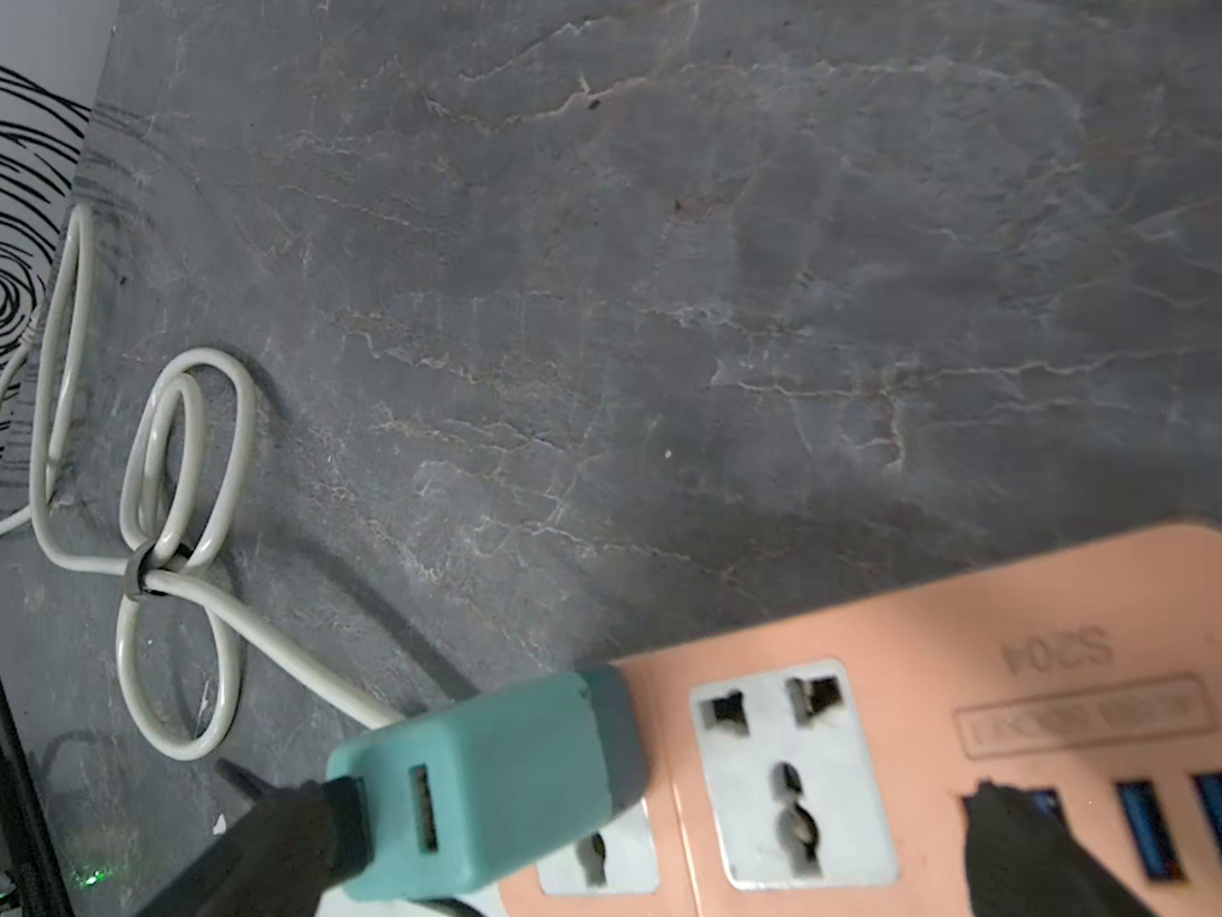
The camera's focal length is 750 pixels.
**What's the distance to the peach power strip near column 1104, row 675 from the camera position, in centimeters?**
10.8

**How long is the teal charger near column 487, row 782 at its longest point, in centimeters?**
5.1

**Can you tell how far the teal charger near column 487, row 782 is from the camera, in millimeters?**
122

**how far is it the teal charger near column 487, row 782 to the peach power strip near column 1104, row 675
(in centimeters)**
9.6

